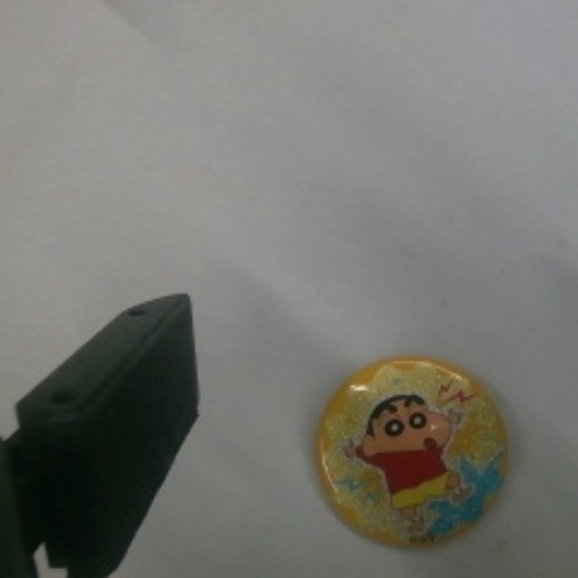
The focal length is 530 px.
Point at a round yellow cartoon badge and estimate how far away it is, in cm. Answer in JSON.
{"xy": [413, 432], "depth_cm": 11.8}
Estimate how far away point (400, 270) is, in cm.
13.6
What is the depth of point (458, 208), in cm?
14.0
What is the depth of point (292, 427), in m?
0.129
